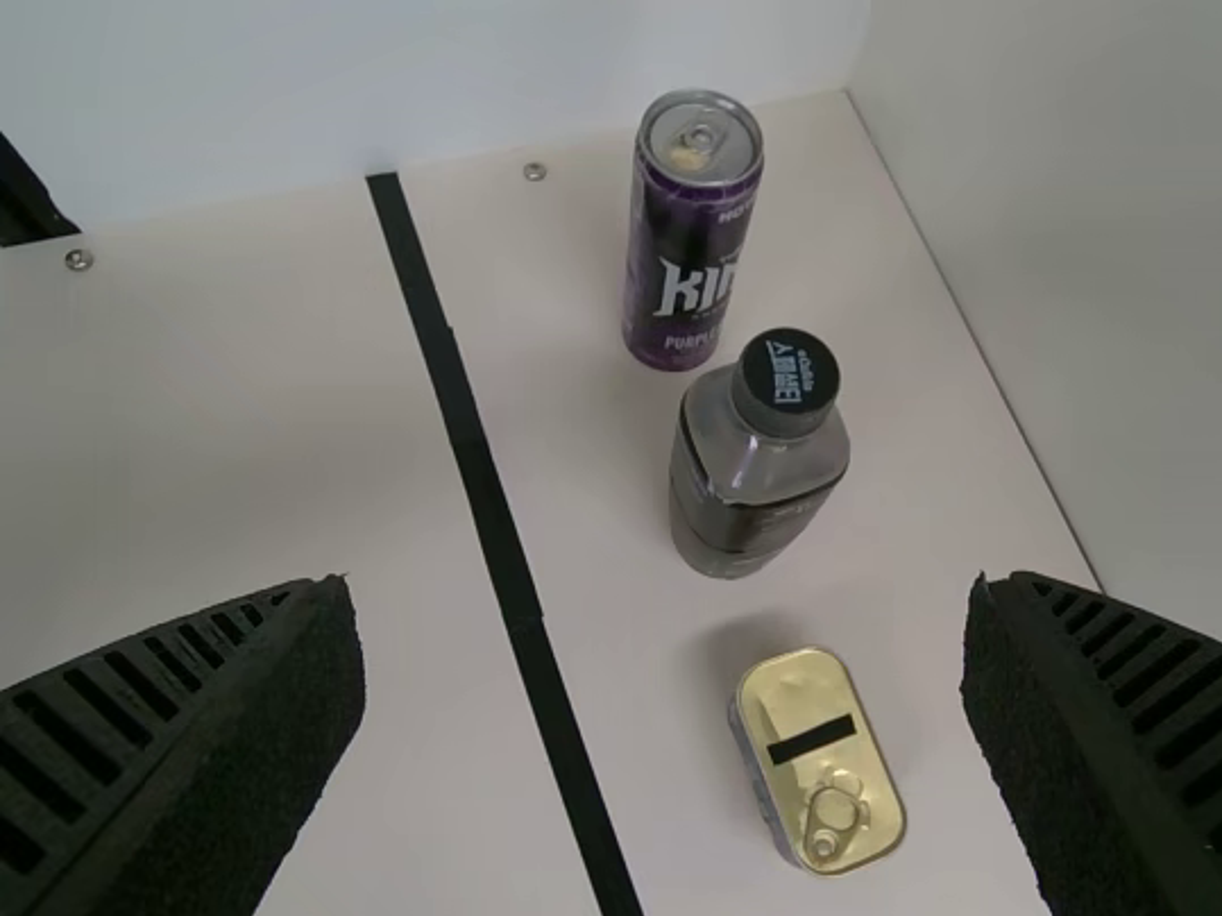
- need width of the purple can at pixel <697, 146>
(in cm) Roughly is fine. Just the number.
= 5
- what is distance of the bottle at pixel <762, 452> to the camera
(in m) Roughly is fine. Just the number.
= 0.35
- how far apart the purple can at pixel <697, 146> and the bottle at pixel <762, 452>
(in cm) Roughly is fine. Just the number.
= 14
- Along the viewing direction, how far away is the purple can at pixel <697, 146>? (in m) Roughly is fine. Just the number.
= 0.38
